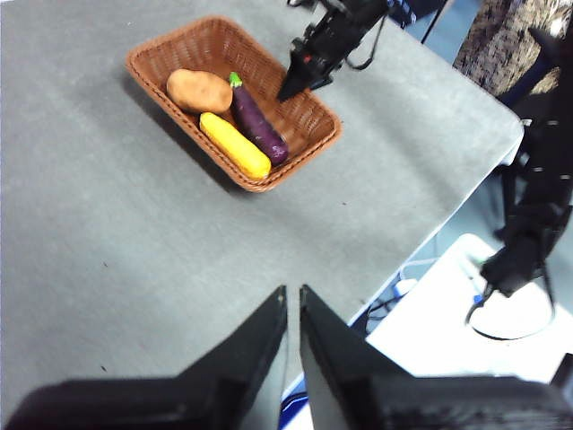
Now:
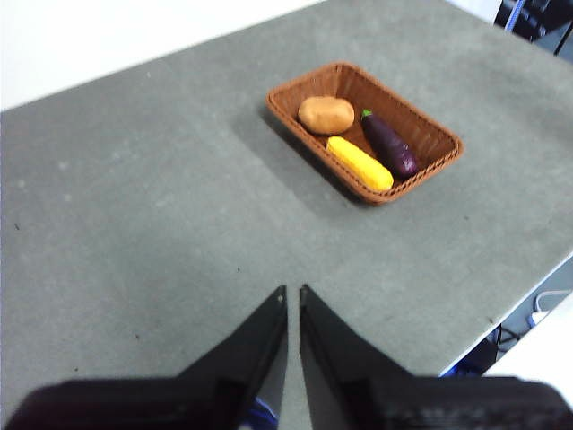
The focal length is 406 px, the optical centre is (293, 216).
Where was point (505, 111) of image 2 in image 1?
[380, 98]
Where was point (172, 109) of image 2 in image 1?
[18, 71]
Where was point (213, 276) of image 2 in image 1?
[74, 275]
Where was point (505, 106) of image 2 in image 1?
[380, 93]
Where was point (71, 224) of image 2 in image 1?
out of view
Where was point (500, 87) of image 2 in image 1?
[377, 74]
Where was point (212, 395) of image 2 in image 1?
on the gripper
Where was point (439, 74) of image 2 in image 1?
hidden
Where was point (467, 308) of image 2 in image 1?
[343, 291]
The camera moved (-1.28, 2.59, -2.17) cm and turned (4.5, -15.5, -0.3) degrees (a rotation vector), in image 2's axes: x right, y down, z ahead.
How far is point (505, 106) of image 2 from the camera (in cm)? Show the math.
In image 1: (380, 93)
Lens distortion: small
Without the rotation = (380, 93) rotated by (-4.5, 15.5, 0.3) degrees = (502, 117)
Disparity in y = 117 − 106 = 11 px
Pixels from centre = 117 − 216 = -99 px
Depth = (focal length × move down − pixels from centre × move ahead) ÷ disparity = (406 × 2.59 − (-99) × (-2.17)) ÷ 11 = (1051.54 − 214.83) ÷ 11 = 836.71 ÷ 11 = 76.1 cm
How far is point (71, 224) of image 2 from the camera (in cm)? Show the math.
In image 1: out of view, so can't triangulate
Depth by eye ≈ 58.5 cm
